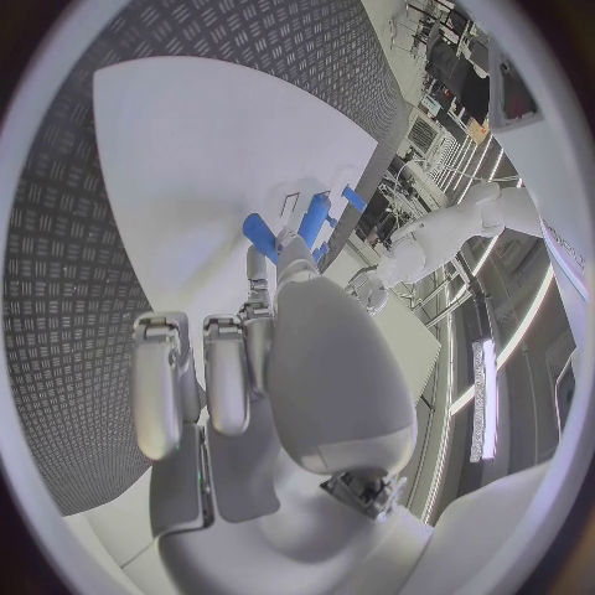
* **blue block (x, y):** <315, 217>
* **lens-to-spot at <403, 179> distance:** 60.9 cm
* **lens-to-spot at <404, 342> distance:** 108.3 cm
